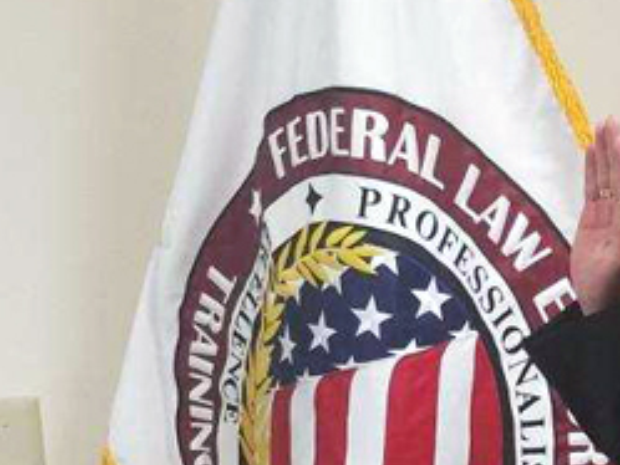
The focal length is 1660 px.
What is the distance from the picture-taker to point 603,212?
178 cm

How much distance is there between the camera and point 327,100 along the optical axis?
2.03 m

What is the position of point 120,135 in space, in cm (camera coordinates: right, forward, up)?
(-26, 229, 13)

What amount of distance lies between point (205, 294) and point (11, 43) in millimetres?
451

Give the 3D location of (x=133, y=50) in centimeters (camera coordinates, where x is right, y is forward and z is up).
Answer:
(-24, 228, 25)

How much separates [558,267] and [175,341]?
19.7 inches

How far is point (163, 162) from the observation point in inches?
91.0

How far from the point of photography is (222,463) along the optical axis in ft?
6.86

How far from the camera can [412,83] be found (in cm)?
202

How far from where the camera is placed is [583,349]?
1717 mm

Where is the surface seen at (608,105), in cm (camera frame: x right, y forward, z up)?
(42, 236, 18)

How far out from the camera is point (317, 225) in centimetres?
202

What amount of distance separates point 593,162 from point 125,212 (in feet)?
2.49

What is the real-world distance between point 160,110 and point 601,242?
0.76 metres

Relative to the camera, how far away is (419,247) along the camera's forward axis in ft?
6.54

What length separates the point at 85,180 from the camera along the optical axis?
2284mm

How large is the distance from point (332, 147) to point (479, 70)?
0.20m

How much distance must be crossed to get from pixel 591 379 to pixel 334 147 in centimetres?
48
